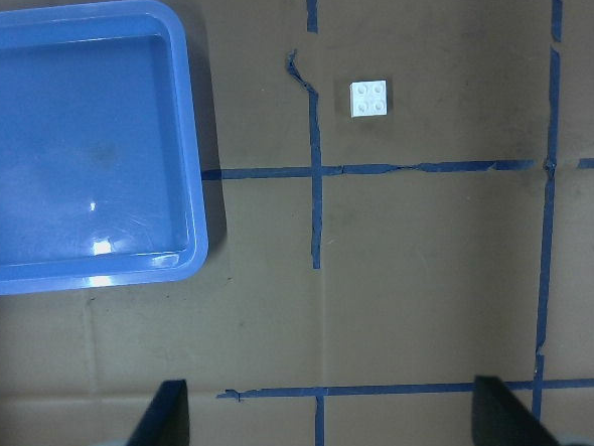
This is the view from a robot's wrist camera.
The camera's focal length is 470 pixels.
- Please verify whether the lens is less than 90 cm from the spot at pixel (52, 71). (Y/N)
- Y
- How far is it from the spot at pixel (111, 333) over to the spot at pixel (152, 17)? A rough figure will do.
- 32 cm
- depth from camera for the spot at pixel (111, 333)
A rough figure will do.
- 50 cm
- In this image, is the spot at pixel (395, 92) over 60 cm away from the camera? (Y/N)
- N
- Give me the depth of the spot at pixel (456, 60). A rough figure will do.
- 46 cm
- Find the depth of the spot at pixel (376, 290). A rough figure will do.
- 49 cm
